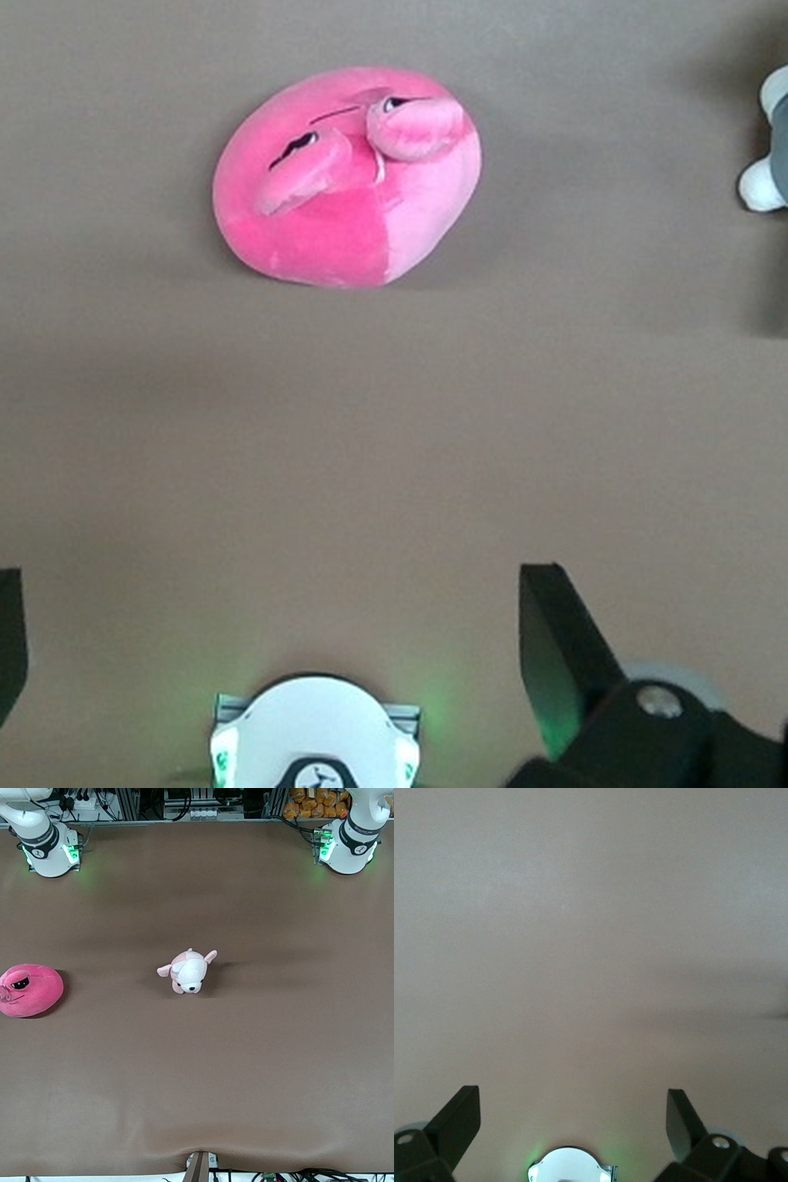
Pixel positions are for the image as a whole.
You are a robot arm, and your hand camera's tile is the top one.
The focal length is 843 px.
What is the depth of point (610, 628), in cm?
74.5
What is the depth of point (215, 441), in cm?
70.8
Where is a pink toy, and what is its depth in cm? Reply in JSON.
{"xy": [346, 181], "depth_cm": 50.6}
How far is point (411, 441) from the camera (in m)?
0.709
